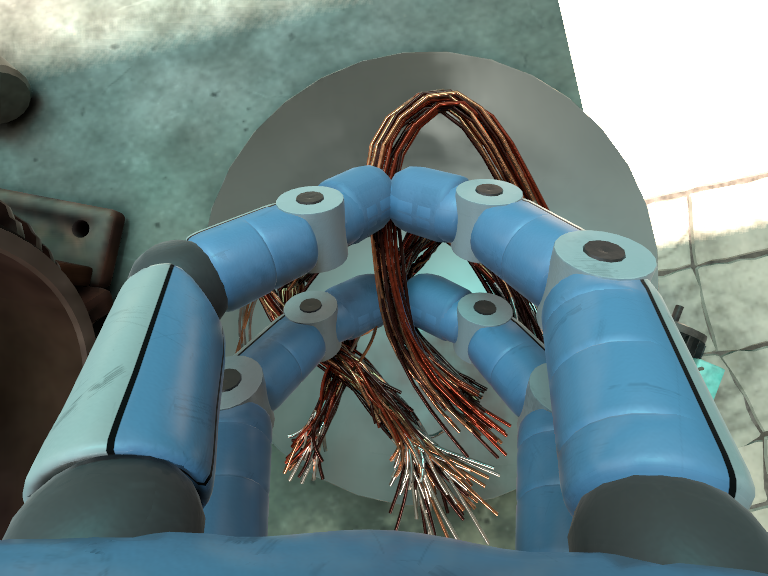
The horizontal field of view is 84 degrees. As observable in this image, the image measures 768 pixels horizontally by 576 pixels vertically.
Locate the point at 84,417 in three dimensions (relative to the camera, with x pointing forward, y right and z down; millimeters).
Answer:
(49, -34, 15)

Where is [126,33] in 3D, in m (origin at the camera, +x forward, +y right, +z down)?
(0.249, -0.151, -0.149)

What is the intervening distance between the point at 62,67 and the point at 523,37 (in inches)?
10.53

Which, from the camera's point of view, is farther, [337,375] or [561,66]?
[561,66]

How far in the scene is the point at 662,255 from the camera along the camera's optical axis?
1.020m

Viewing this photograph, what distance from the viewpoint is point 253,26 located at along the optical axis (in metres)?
0.247

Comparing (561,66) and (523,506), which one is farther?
(561,66)

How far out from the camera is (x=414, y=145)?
23.4cm

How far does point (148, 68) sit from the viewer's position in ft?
0.812

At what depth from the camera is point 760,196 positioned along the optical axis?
101.8 centimetres

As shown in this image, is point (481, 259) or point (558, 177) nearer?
point (481, 259)

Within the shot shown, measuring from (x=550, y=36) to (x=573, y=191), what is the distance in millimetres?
97

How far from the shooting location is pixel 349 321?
0.425 feet

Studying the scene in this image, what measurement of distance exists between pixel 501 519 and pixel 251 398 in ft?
0.610

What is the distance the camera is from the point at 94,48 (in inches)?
9.81

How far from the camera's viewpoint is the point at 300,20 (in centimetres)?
24.6

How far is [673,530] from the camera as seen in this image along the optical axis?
0.128 ft

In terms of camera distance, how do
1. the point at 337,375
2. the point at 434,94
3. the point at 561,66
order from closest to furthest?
the point at 434,94 < the point at 337,375 < the point at 561,66

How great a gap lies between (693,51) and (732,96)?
145mm

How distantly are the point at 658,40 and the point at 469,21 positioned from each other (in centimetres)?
111.7

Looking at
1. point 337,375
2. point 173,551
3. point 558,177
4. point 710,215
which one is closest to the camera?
point 173,551

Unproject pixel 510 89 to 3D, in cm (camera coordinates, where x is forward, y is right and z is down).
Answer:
(20.5, 6.1, -9.6)

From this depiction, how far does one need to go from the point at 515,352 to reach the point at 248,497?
0.071 m
